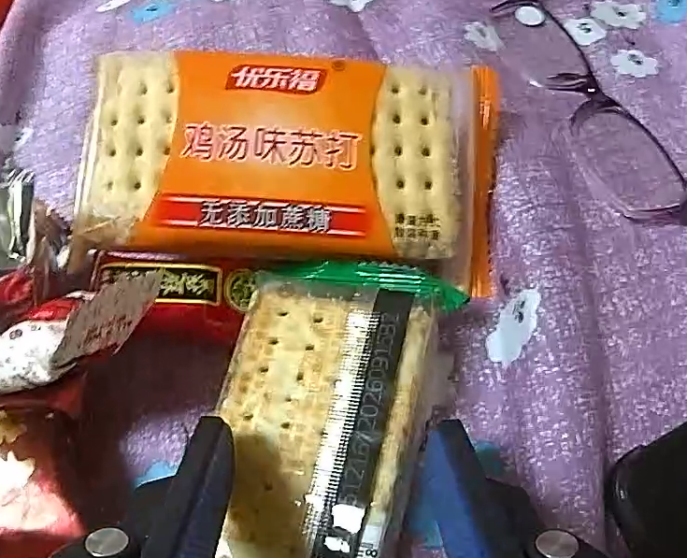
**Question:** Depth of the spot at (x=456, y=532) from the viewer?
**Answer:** Close to 3.6 inches.

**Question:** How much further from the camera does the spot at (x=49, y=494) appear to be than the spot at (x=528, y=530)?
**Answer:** About 1.3 inches further away.

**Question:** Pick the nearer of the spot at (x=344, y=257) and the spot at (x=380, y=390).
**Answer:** Pretty sure it's the spot at (x=380, y=390).

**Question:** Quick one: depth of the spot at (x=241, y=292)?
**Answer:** Around 6.1 inches.

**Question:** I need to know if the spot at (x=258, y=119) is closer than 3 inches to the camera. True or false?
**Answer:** False

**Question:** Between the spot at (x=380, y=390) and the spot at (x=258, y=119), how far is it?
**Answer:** roughly 3.1 inches

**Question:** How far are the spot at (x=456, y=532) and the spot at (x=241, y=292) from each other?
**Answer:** Around 3.5 inches.

